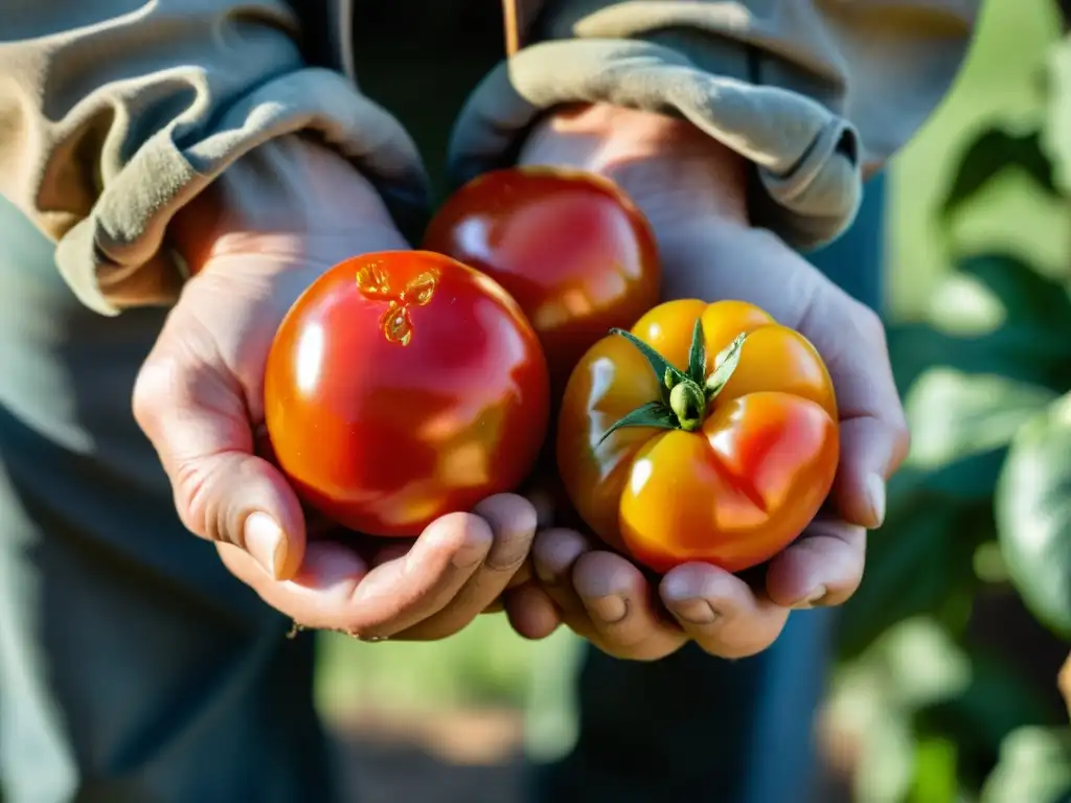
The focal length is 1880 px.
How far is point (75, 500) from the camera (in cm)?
68.3
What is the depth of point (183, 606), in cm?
72.0
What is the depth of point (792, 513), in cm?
52.2
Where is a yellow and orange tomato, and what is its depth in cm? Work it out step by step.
Pixel: (699, 435)
Edges: (560, 469), (836, 405)
Span in the image = √((836 − 560)² + (469 − 405)²) = 283 px
True span ≈ 8.0 cm
Depth = focal length × true span / span in the image = 1880 × 8.0 / 283 = 53.1 cm
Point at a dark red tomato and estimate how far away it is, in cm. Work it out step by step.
Pixel: (404, 391)
Edges: (275, 459), (530, 326)
Span in the image = √((530 − 275)² + (459 − 326)²) = 288 px
True span ≈ 8.0 cm
Depth = focal length × true span / span in the image = 1880 × 8.0 / 288 = 52.2 cm
